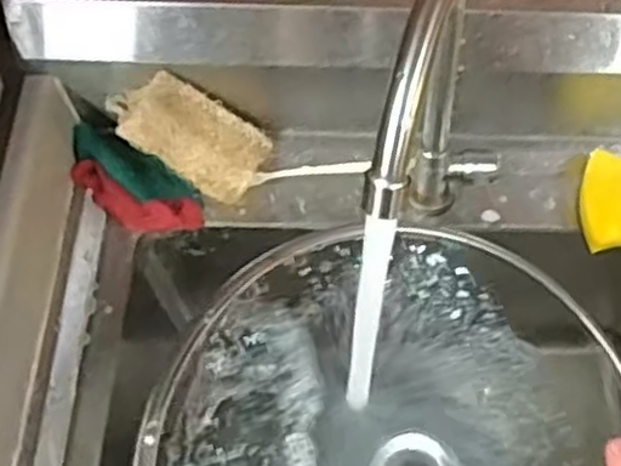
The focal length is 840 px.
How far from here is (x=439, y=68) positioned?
1.715 feet

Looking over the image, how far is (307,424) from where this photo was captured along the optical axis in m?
0.48

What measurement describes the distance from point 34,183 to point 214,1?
0.589 ft

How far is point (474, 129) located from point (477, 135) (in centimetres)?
1.6

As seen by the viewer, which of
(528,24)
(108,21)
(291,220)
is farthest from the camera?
(108,21)

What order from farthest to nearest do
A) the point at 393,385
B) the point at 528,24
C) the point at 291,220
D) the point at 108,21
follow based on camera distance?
the point at 108,21, the point at 291,220, the point at 528,24, the point at 393,385

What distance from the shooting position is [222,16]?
60.1cm

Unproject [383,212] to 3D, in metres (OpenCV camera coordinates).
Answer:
(0.035, -0.010, 0.395)

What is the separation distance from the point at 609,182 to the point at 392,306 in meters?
0.23

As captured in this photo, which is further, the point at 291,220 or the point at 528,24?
the point at 291,220

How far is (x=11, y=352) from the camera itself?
1.907 ft

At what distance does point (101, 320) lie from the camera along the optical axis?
24.89 inches

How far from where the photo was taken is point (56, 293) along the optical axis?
642 millimetres

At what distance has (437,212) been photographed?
0.67 metres

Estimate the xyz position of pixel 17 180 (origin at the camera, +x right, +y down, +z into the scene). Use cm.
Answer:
(-20.0, -3.7, 61.0)

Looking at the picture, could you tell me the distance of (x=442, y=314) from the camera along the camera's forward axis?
530 mm

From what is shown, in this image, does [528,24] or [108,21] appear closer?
[528,24]

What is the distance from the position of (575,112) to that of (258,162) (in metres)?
0.26

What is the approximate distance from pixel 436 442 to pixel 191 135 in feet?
0.93

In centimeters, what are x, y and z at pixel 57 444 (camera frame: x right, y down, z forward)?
(-16.7, 14.1, 60.0)

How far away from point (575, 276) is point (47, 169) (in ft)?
1.85

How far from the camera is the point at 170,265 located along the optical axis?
73.3 centimetres

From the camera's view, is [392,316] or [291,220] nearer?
[392,316]
